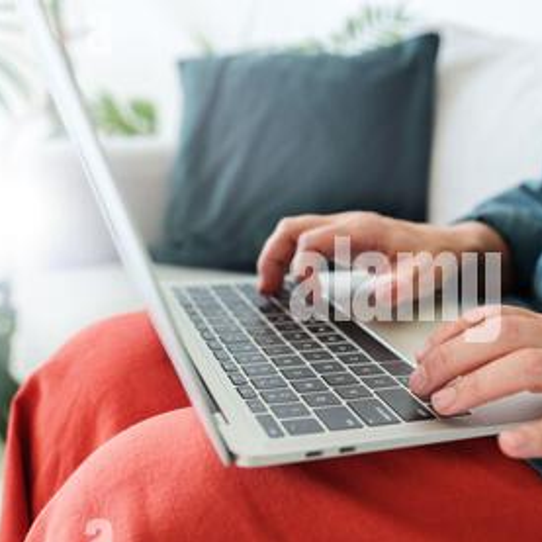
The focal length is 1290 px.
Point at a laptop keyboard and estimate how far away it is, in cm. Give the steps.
Pixel: (302, 364)
Edge pixels: (175, 292), (431, 419)
Apparent span = √((431 - 175)² + (419 - 292)²) = 286 px
Physical span ≈ 21.8 cm
Distance = focal length · physical span / apparent span = 1290 · 21.8 / 286 = 98.3 cm
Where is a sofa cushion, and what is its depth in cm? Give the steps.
Pixel: (296, 145)
Edge pixels: (171, 202), (433, 87)
Apparent span = √((433 - 171)² + (202 - 87)²) = 286 px
Physical span ≈ 37.2 cm
Distance = focal length · physical span / apparent span = 1290 · 37.2 / 286 = 167.8 cm
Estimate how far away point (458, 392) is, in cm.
85.5
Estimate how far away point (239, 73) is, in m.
1.710
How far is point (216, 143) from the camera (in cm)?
170.4
